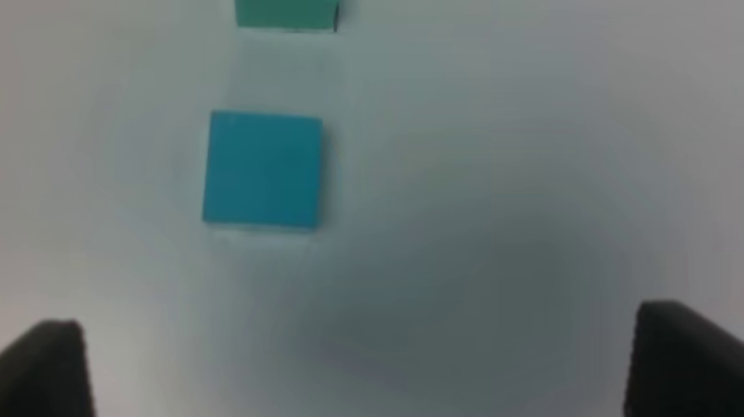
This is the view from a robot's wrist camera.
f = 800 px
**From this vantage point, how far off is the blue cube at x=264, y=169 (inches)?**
Along the camera's viewing axis, the blue cube at x=264, y=169 is 11.0 in out.

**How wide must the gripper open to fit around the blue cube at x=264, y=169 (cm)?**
The width of the blue cube at x=264, y=169 is 4.0 cm.

